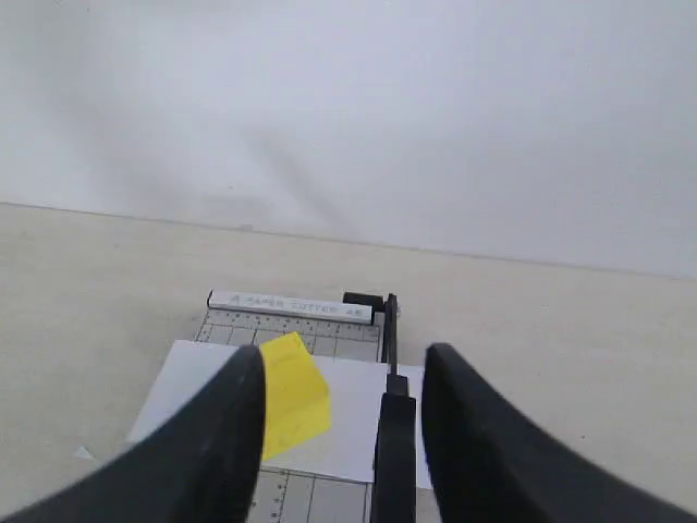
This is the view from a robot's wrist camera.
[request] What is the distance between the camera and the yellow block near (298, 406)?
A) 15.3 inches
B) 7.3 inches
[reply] A
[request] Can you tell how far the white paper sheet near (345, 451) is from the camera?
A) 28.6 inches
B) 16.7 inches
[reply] B
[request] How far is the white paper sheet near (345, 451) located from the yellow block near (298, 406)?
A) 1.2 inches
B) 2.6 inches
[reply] B
